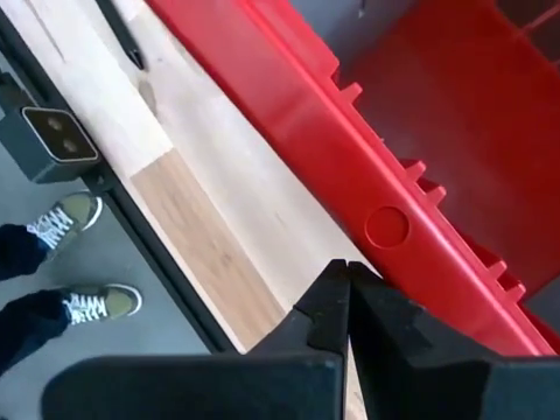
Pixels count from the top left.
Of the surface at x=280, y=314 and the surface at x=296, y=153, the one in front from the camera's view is the surface at x=296, y=153.
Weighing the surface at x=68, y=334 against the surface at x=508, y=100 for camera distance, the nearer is the surface at x=508, y=100.
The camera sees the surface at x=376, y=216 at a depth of 0.089 m.
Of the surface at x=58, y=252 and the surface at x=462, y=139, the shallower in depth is the surface at x=462, y=139.
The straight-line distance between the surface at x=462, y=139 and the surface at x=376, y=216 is 0.212 m.
